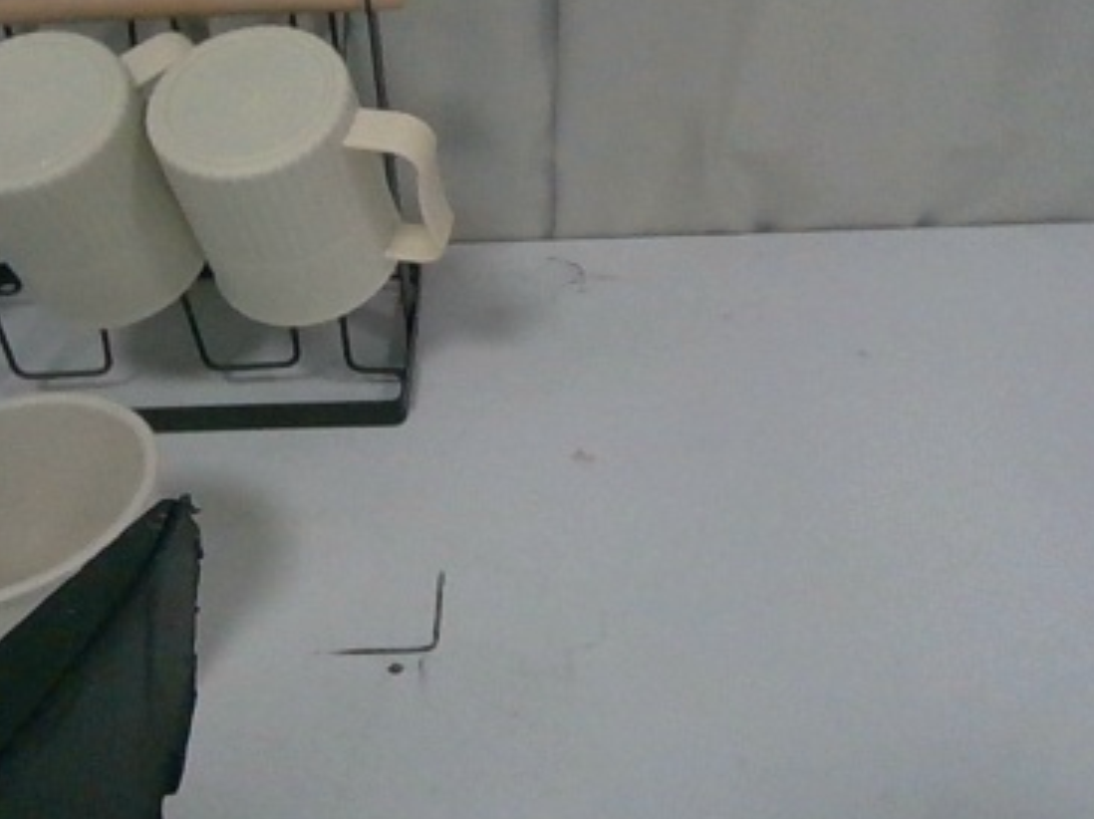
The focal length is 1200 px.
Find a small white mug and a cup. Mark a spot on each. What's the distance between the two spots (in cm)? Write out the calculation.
Small white mug: pixel (37, 136), depth ≈ 41.3 cm
Cup: pixel (270, 147), depth ≈ 41.1 cm
Difference across the image ≈ 8.2 cm
Depth difference = 41.3 − 41.1 = 0.2 cm
Total distance = √(difference across the image² + depth difference²) = √(8.2² + 0.2²) = 8.2 cm
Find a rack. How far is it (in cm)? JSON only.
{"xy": [369, 396], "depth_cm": 52.2}
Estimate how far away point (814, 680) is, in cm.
39.4
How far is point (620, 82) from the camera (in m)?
0.572
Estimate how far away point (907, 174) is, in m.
0.618
